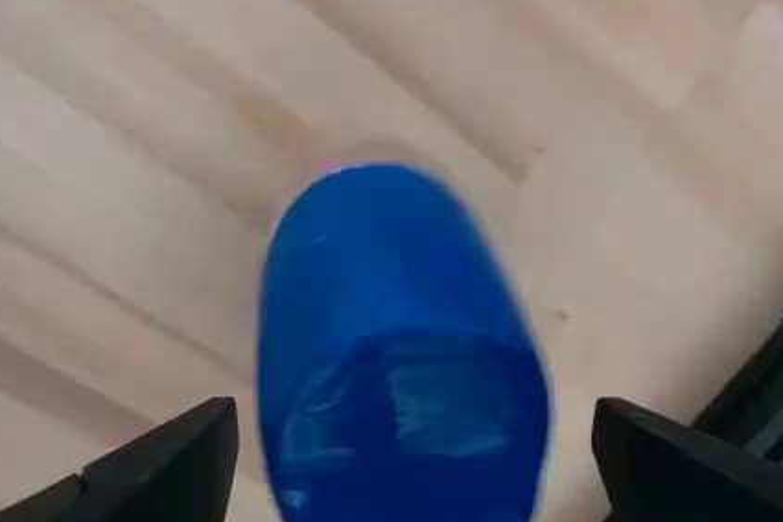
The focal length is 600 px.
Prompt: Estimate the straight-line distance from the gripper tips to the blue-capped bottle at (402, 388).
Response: roughly 3.0 centimetres

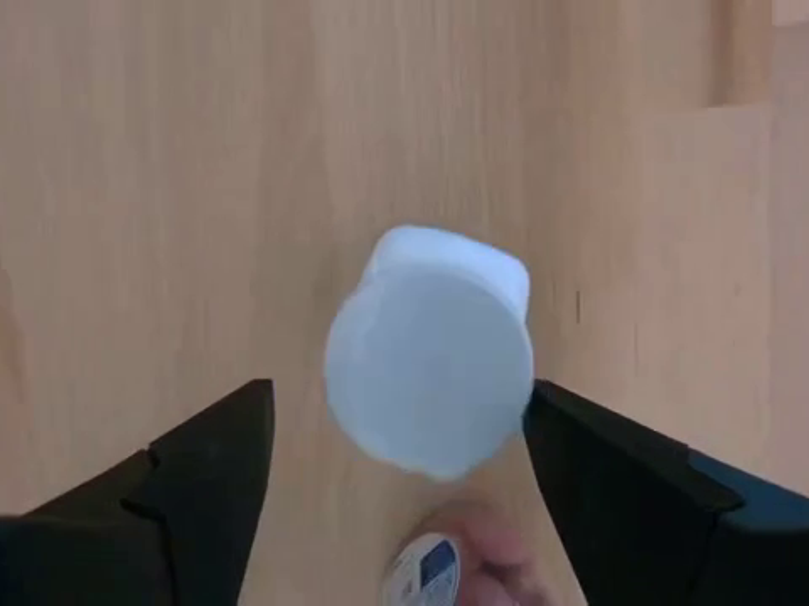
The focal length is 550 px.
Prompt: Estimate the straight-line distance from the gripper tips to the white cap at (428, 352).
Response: roughly 1.1 centimetres

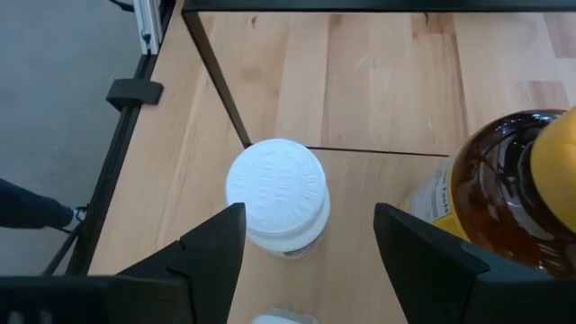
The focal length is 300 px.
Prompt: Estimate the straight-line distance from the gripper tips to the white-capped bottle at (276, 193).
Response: roughly 2.4 centimetres

